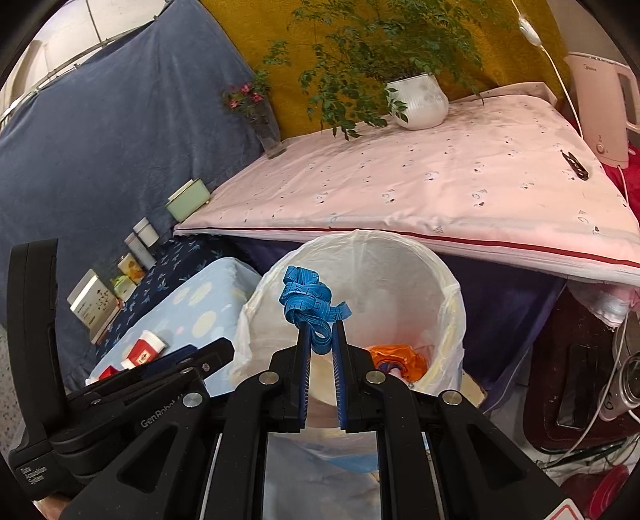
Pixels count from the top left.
estimated depth of pixel (x=413, y=103) - 0.455 m
estimated depth of pixel (x=495, y=320) - 0.457 m
estimated depth of pixel (x=302, y=254) - 0.338 m
estimated depth of pixel (x=228, y=77) - 0.873 m
estimated depth of pixel (x=408, y=280) - 0.302 m
estimated depth of pixel (x=304, y=218) - 0.377 m
